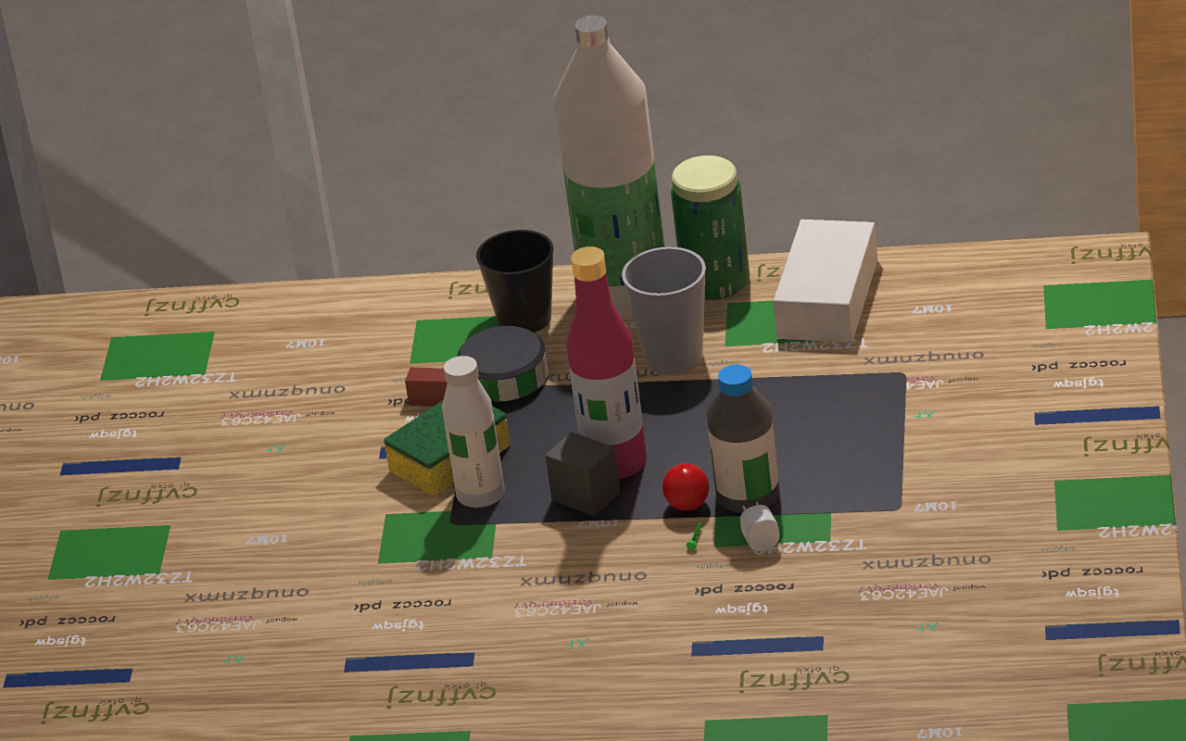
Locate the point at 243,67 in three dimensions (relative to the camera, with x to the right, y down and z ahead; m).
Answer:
(-0.521, -0.452, 5.979)

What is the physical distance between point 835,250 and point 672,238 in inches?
63.23

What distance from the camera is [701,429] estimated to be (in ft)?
12.326

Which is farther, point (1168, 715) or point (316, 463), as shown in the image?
point (316, 463)

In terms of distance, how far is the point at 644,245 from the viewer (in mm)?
3875

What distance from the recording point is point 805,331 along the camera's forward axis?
3846 mm

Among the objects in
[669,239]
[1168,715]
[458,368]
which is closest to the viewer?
[1168,715]

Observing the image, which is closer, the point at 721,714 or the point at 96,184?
the point at 721,714

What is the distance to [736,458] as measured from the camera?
11.848ft

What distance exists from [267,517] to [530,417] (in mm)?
272

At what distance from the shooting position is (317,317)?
397.6 centimetres

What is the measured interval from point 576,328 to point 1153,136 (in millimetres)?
1612

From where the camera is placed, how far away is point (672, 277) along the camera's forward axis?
3839 mm

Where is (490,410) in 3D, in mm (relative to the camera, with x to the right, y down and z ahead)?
(-93, 37, 3653)

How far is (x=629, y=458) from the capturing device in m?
3.701

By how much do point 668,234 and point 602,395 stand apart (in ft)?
6.100

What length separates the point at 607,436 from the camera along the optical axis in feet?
12.075
